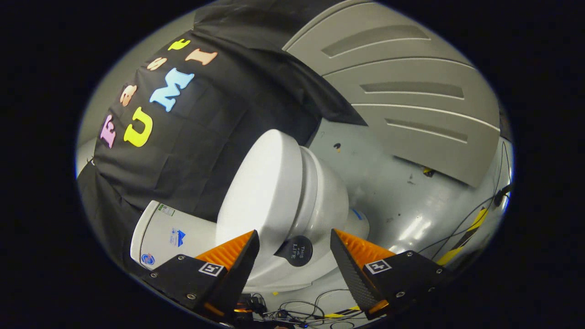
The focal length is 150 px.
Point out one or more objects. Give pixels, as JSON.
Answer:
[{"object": "closed toilet lid", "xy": [260, 192]}, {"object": "bowl", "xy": [327, 201]}, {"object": "tank", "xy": [164, 235]}]

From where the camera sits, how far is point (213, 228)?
448 millimetres

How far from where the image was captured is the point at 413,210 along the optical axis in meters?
0.317

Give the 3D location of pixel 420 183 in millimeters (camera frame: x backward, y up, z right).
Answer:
(-331, -45, 364)

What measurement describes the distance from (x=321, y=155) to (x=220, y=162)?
67.5 centimetres

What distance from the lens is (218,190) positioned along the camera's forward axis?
0.985m

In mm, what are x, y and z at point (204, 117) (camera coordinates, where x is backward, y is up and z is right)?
(-811, 408, -621)

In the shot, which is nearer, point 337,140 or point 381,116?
point 381,116

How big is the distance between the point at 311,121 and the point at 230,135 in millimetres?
600

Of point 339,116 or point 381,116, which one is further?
point 339,116

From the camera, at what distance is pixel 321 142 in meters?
0.848

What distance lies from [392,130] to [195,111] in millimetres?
1093

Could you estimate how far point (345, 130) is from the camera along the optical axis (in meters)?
0.722

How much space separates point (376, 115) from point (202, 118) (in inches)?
39.92

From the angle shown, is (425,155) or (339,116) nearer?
(425,155)

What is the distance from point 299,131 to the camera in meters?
1.064

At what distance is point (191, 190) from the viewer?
90.7 cm

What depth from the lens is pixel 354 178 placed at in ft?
1.781
